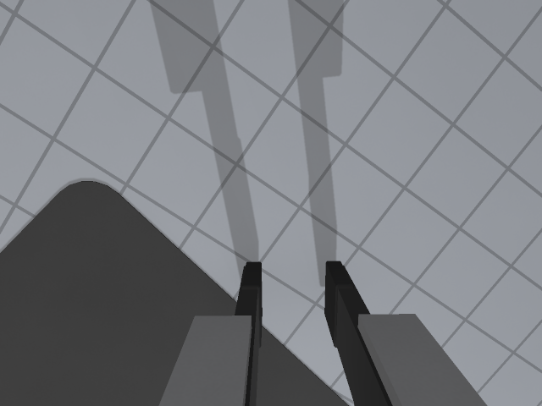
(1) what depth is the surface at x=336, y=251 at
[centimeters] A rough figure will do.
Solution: 16 centimeters
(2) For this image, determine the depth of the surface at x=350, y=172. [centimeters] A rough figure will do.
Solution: 15 centimeters
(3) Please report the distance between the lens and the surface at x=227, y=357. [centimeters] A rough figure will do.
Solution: 8 centimeters
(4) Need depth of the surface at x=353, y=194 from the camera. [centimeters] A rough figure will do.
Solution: 15 centimeters
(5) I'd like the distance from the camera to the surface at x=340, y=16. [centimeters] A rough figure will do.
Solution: 14 centimeters
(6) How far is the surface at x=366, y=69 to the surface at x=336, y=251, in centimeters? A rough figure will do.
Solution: 8 centimeters
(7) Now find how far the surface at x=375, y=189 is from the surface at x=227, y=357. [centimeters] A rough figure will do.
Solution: 10 centimeters
